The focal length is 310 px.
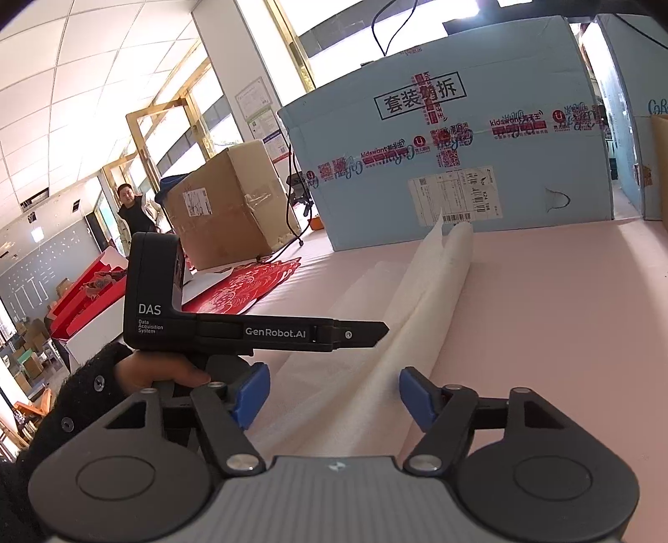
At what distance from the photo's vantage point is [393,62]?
1.091 ft

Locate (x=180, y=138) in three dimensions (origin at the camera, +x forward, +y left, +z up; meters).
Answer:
(3.186, 1.926, 1.974)

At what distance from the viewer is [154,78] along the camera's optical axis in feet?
7.515

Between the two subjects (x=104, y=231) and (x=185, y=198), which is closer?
(x=185, y=198)

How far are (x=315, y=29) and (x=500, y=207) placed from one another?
9.846 feet

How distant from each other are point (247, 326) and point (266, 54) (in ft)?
7.506

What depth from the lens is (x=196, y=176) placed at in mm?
731

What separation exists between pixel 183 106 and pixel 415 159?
353.4 centimetres

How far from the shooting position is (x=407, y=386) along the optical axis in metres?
0.117

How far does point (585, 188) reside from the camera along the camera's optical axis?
0.939 feet

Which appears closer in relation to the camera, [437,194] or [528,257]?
[528,257]

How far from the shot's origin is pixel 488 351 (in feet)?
0.711

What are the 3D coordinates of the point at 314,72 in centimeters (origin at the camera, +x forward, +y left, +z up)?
(214.9, 17.8, 191.4)

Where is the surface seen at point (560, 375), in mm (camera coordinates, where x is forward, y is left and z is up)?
(165, -152, -52)

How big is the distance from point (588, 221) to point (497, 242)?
0.141 m

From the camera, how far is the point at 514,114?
293 mm

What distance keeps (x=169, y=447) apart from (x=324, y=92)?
0.496m

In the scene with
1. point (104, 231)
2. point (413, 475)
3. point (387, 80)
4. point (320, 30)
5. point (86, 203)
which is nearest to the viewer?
point (413, 475)

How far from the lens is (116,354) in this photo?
19.2 cm

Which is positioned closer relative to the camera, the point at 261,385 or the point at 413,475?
the point at 413,475

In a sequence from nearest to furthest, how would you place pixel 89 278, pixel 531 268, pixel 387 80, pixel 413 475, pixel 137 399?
pixel 413 475, pixel 137 399, pixel 531 268, pixel 387 80, pixel 89 278

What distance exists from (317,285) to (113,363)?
0.315 meters

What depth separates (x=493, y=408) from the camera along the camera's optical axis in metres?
0.080
